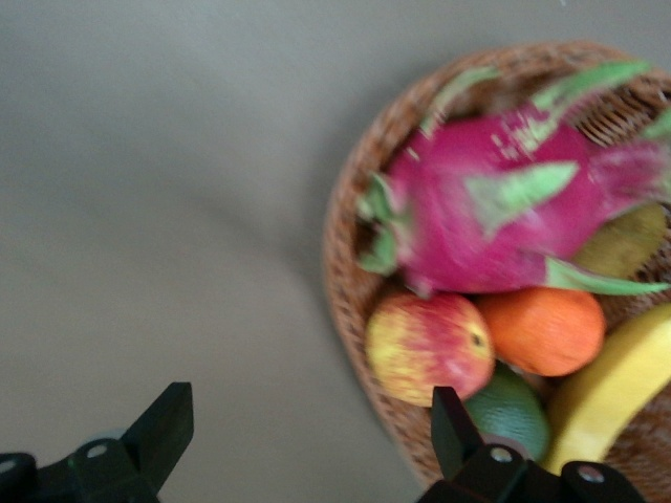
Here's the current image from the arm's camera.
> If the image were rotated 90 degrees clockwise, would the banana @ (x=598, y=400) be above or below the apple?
below
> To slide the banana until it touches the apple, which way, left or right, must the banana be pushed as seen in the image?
left
